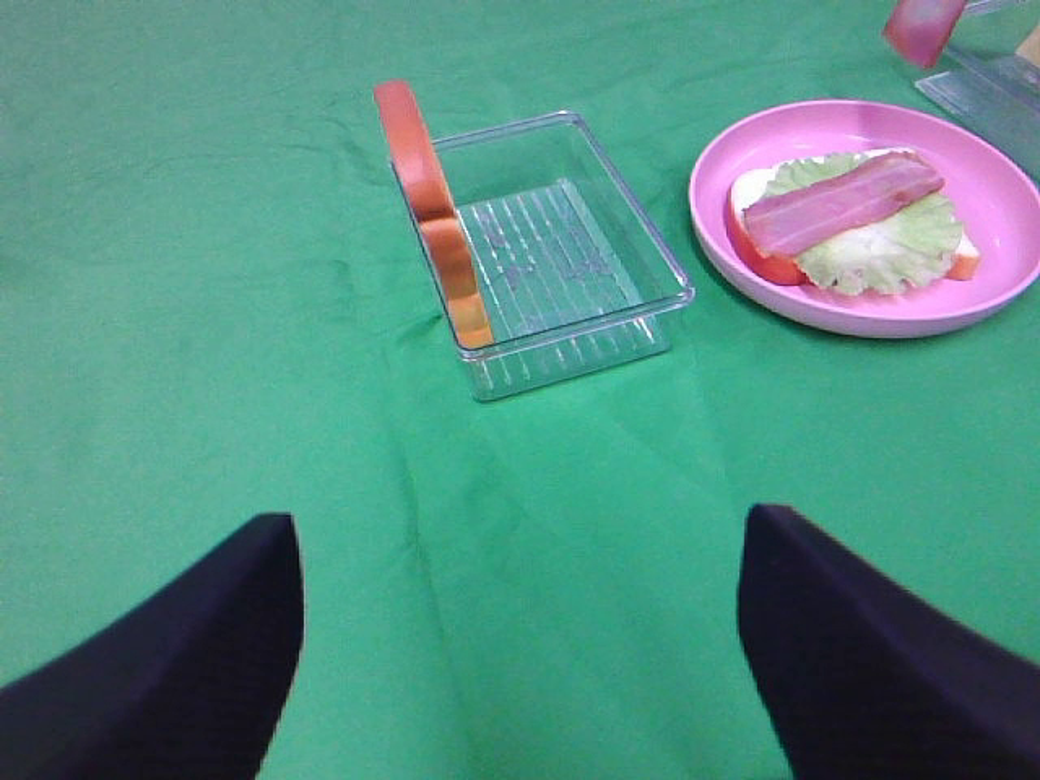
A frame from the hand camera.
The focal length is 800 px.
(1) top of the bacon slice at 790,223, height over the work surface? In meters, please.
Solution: 0.039 m.
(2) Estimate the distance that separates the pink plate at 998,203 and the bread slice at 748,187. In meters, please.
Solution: 0.154 m.
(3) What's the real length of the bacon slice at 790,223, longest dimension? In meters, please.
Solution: 0.125 m.
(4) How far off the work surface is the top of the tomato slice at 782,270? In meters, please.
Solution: 0.022 m.
